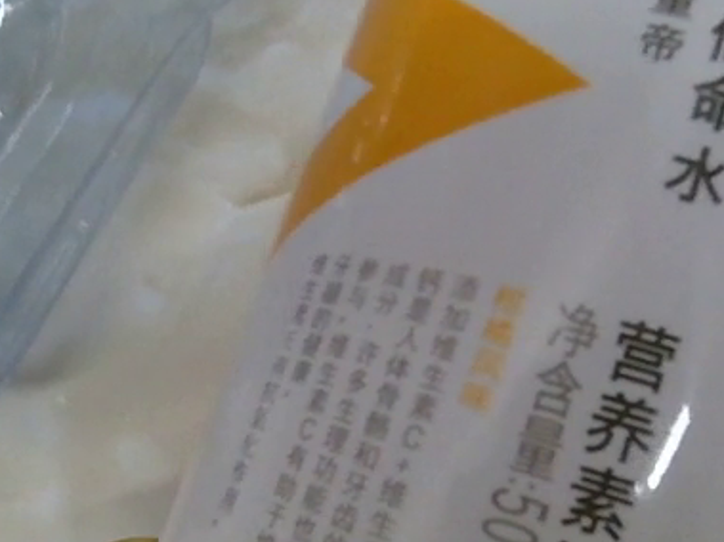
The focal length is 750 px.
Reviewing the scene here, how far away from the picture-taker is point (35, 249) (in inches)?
5.11

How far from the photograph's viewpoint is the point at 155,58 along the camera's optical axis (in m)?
0.14

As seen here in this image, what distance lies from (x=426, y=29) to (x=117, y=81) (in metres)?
0.09

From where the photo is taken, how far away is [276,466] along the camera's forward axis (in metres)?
0.06

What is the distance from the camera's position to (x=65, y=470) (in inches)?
4.72

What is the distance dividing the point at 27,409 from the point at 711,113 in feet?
0.36

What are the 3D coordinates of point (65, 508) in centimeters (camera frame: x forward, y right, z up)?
(11.8, -4.7, -3.8)

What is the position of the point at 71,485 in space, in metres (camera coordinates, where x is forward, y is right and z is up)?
(0.119, -0.046, -0.034)

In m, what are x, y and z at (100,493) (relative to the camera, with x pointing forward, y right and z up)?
(0.119, -0.041, -0.035)

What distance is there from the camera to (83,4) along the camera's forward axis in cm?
14.1

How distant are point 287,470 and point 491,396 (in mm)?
17

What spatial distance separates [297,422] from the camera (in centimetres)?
6.0

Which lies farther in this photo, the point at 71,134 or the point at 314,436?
the point at 71,134

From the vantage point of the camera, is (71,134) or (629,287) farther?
(71,134)

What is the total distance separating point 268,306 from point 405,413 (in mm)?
18

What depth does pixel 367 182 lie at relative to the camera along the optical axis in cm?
6.3

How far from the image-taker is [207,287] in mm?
127

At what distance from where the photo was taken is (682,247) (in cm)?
5.5

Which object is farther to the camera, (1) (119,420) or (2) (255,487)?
(1) (119,420)

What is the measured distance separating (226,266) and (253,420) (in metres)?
0.07

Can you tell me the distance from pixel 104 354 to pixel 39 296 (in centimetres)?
1.5
